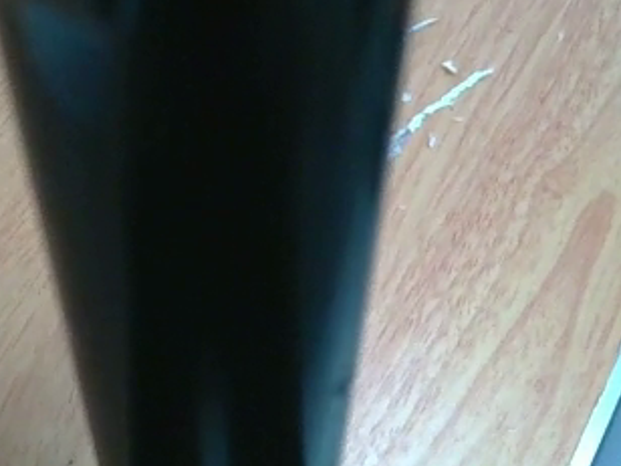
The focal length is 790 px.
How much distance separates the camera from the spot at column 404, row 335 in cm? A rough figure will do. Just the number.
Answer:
18
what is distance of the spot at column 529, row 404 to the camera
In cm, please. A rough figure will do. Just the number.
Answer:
18
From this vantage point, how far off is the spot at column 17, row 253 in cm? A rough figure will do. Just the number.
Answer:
15
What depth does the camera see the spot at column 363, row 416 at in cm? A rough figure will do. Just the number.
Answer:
17
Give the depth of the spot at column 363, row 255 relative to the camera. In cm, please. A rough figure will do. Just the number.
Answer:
17
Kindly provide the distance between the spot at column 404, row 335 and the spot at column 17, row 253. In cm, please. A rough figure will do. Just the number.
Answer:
8
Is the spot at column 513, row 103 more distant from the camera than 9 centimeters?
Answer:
yes
